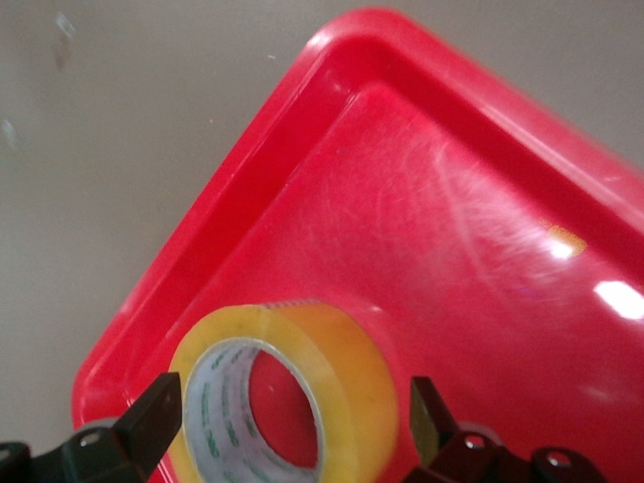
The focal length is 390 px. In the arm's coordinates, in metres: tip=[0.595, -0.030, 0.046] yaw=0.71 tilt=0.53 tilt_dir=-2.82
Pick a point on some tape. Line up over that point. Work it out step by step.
Tape: pixel (340, 371)
Spot straight below the gripper: (303, 382)
Gap right in the image ~ 0.013 m
Gap up in the image ~ 0.003 m
Image right, in the arm's axes = (cos(yaw), sin(yaw)) = (cos(0.71), sin(0.71)) = (0.758, 0.652)
Image up, in the arm's axes = (-sin(yaw), cos(yaw)) = (-0.652, 0.758)
Move = gap right * image right + gap up * image up = 0.013 * (0.758, 0.652) + 0.003 * (-0.652, 0.758) = (0.008, 0.011) m
Target = tip + move = (0.595, -0.030) + (0.008, 0.011) = (0.603, -0.019) m
Length of the move = sqrt(0.008**2 + 0.011**2) = 0.014 m
Lined up already (within 0.02 m)? 0.014 < 0.02, so yes
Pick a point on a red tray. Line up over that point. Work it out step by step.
Red tray: pixel (396, 188)
Spot straight below the gripper: (303, 382)
Gap right in the image ~ 0.029 m
Gap up in the image ~ 0.089 m
Image right, in the arm's axes = (cos(yaw), sin(yaw)) = (cos(0.71), sin(0.71)) = (0.758, 0.652)
Image up, in the arm's axes = (-sin(yaw), cos(yaw)) = (-0.652, 0.758)
Move = gap right * image right + gap up * image up = 0.029 * (0.758, 0.652) + 0.089 * (-0.652, 0.758) = (-0.036, 0.086) m
Target = tip + move = (0.595, -0.030) + (-0.036, 0.086) = (0.559, 0.056) m
Length of the move = sqrt((-0.036)**2 + 0.086**2) = 0.093 m
Lined up already (within 0.02 m)? 0.093 >= 0.02, so no
